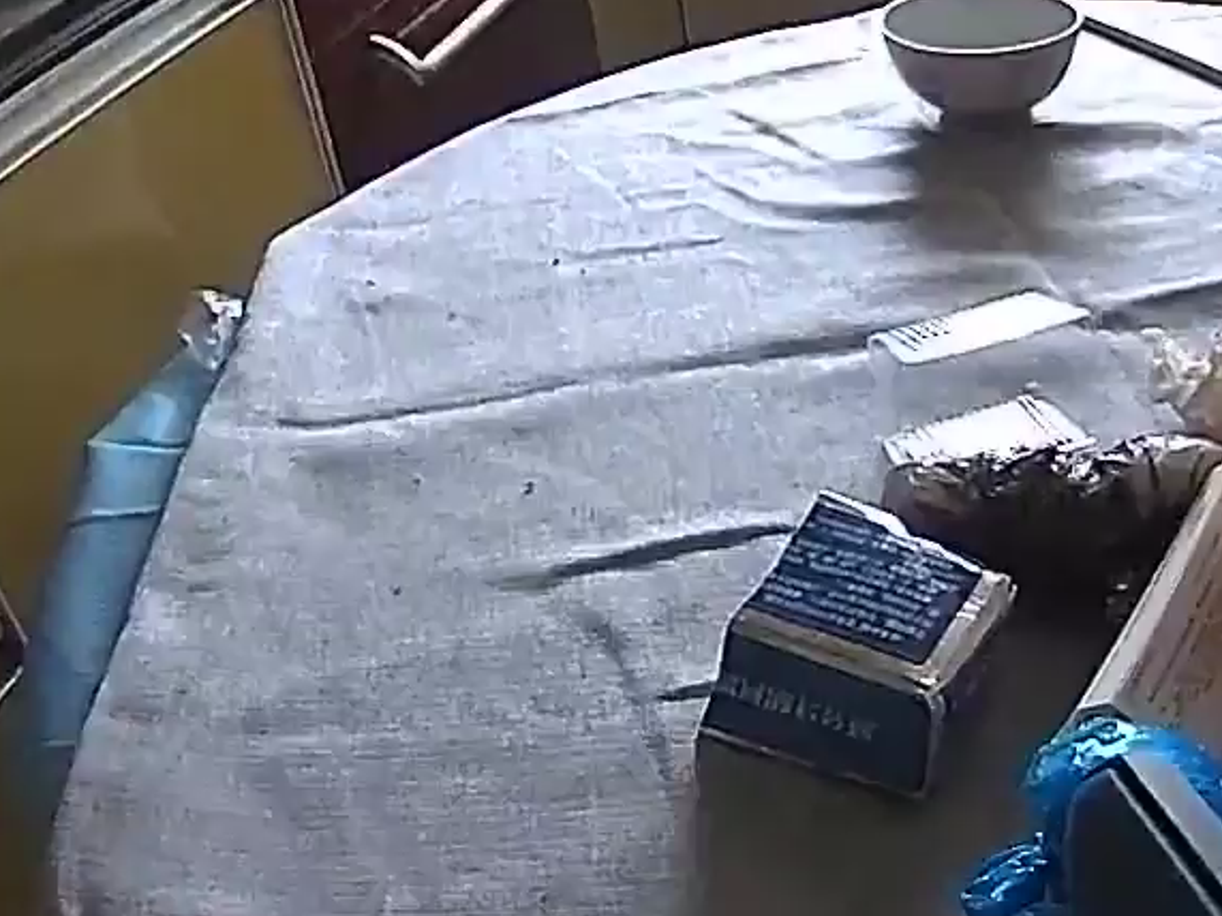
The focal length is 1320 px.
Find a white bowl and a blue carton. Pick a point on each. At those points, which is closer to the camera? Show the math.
White bowl: pixel (972, 69), depth: about 65.4 cm
Blue carton: pixel (842, 668), depth: about 34.4 cm
Depths: 34.4 < 65.4
Closer to the camera: blue carton
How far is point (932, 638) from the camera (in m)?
0.34
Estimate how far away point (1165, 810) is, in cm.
9.1
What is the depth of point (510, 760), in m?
0.39
